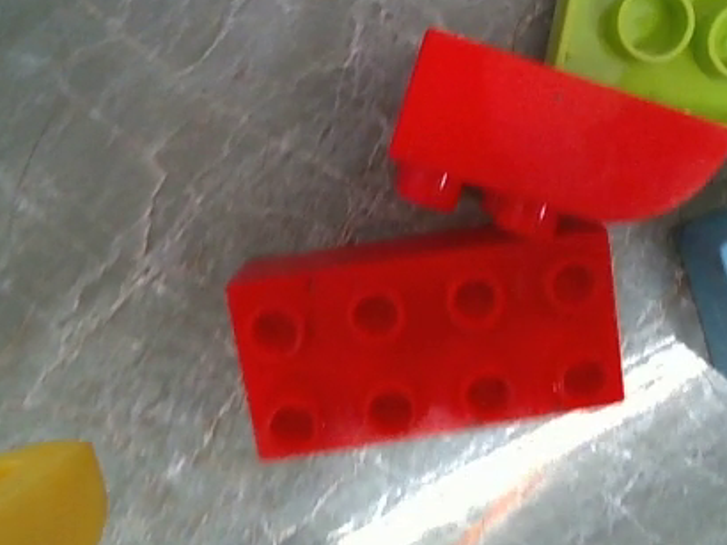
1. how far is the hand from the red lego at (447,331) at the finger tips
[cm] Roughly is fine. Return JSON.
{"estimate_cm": 3}
